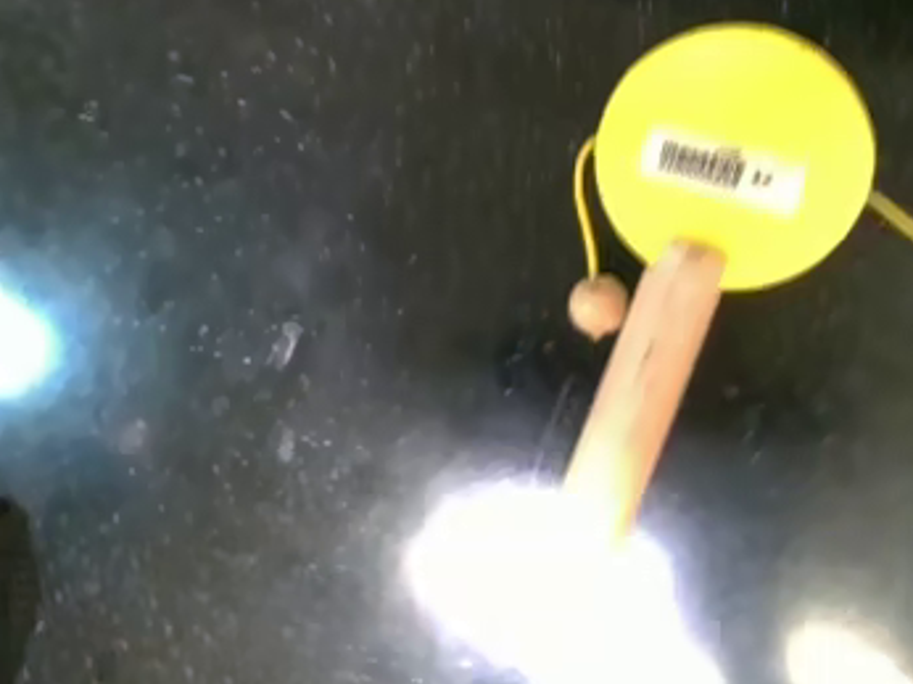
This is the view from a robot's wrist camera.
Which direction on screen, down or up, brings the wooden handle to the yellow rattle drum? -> up
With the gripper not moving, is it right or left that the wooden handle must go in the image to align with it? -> left
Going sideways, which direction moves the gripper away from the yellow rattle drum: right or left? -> left
